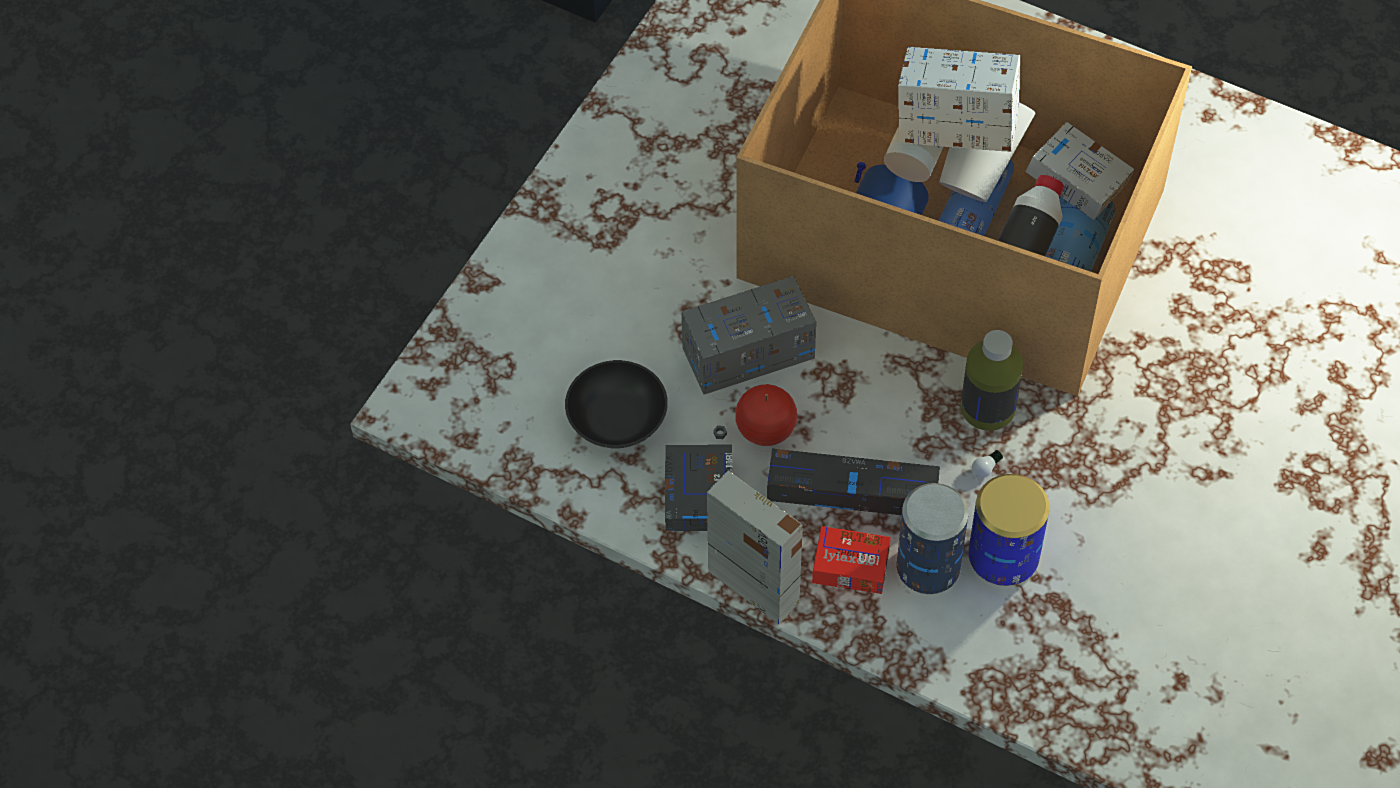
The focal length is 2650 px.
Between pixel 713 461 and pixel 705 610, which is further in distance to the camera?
pixel 705 610

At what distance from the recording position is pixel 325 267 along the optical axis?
13.017ft

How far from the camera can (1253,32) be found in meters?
4.19

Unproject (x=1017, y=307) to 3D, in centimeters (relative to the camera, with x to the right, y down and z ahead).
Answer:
(33.2, -9.1, 277.6)

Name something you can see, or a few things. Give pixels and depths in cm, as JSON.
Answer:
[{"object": "box", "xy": [1081, 170], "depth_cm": 289.9}, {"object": "can", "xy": [932, 538], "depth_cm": 263.6}]

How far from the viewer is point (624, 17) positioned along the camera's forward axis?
4.22 m

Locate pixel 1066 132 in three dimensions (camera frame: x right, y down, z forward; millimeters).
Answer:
(404, -289, 2927)

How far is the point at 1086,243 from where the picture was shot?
289.5 centimetres

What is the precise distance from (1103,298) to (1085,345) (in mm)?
54

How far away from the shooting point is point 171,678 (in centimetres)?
360.5

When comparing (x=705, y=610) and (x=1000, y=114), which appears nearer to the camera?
(x=1000, y=114)

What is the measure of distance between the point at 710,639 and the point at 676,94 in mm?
871

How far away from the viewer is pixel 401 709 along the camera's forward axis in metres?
3.58

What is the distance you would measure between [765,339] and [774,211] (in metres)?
0.14

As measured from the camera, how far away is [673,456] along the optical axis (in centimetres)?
279.6

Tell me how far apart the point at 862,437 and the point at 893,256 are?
0.20 metres

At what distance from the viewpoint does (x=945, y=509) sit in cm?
265.0
